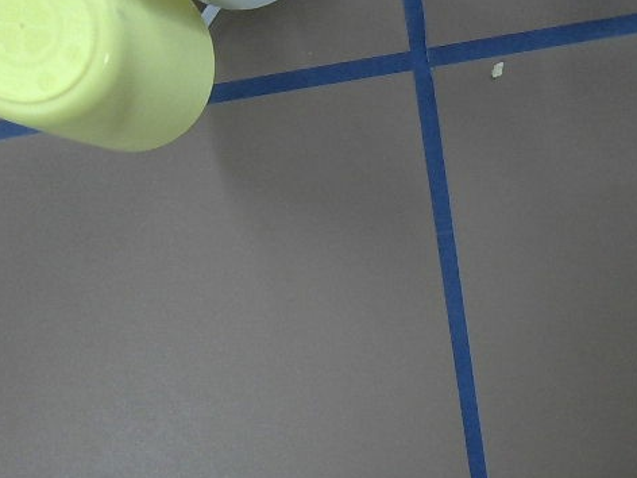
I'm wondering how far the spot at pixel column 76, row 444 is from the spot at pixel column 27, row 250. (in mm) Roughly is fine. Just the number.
120

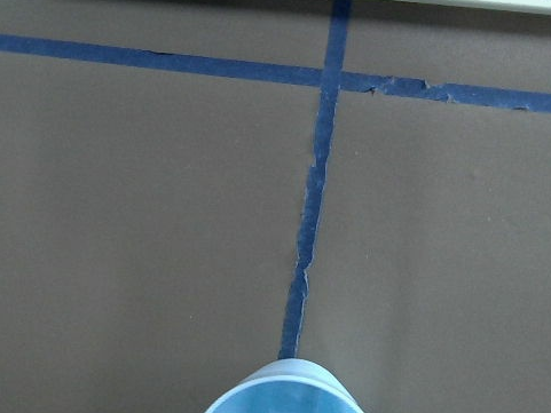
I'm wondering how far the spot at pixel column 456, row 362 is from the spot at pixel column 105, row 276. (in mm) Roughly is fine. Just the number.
189

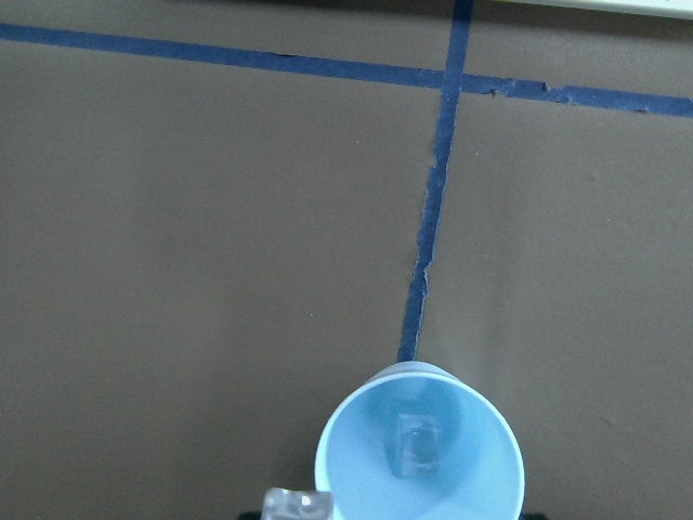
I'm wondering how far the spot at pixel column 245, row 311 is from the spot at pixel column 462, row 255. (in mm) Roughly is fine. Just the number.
122

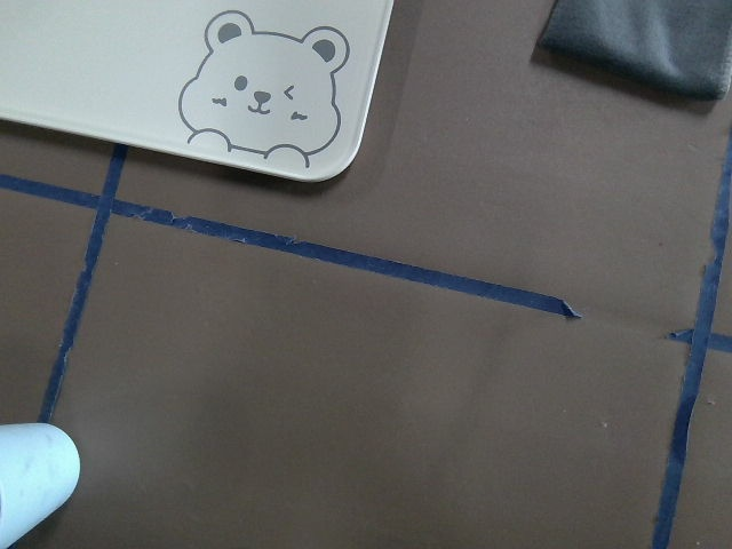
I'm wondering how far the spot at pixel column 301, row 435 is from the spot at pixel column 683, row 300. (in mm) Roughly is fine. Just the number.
253

